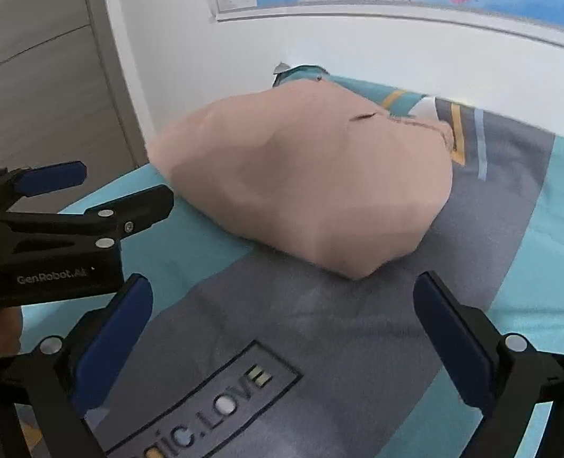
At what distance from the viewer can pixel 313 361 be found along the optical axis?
20.0 cm

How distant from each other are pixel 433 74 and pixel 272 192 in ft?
0.827

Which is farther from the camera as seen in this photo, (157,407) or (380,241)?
(380,241)

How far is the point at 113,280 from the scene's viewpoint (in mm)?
95

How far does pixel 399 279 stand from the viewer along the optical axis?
242mm

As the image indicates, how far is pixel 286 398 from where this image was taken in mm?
182

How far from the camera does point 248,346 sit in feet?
0.693

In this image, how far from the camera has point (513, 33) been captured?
22.7 centimetres

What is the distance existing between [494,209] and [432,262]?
0.356ft

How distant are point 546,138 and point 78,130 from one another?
128.1 centimetres

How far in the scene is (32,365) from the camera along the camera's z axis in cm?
6.0

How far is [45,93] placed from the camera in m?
0.839

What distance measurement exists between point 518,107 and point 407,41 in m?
0.157

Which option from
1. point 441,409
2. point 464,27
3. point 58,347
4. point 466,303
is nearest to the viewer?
point 58,347

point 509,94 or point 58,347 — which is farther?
point 509,94

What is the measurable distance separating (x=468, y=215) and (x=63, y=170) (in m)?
0.328

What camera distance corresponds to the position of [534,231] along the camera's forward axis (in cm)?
24.9

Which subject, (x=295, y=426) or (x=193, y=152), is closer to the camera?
(x=295, y=426)

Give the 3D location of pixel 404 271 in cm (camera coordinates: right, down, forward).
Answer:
(9.6, 3.6, 24.7)

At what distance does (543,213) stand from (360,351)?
0.826 feet

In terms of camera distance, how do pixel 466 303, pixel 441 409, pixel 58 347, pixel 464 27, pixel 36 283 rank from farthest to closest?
1. pixel 464 27
2. pixel 466 303
3. pixel 441 409
4. pixel 36 283
5. pixel 58 347

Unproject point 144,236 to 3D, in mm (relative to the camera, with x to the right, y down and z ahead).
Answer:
(-135, 10, 304)

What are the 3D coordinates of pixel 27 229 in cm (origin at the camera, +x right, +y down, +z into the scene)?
(-9.3, 0.3, 9.4)
